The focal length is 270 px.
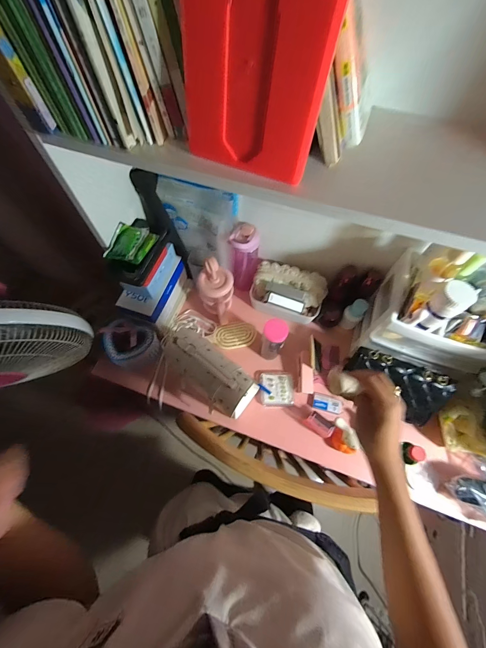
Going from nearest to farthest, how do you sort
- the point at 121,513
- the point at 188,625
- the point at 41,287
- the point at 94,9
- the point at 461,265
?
1. the point at 188,625
2. the point at 94,9
3. the point at 461,265
4. the point at 121,513
5. the point at 41,287

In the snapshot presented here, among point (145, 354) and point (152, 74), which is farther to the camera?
point (145, 354)

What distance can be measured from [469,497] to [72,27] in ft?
3.098

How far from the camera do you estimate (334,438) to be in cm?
64.5

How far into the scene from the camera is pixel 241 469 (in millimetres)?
534

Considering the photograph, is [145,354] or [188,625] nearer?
[188,625]

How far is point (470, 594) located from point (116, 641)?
4.045 ft

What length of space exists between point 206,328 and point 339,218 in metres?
0.435

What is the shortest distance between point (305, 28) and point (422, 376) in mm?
626

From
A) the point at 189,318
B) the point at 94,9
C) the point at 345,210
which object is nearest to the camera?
the point at 94,9

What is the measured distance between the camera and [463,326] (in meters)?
0.532

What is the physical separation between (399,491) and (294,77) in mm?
461

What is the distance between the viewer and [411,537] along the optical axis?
1.062 feet

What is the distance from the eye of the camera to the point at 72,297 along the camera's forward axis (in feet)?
4.899

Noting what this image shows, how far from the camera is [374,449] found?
0.352 m

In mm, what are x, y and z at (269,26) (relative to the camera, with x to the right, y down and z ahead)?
(22, -257, 229)

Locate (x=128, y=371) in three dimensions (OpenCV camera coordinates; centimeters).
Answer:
(-30.9, 12.6, 73.0)

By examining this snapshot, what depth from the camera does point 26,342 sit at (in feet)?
1.673

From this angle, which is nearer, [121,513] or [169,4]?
[169,4]

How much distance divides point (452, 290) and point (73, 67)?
2.087ft

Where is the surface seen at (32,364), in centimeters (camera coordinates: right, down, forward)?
(-45.7, 8.7, 58.5)

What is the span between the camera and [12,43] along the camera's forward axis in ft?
0.919

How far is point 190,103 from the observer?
0.300 meters
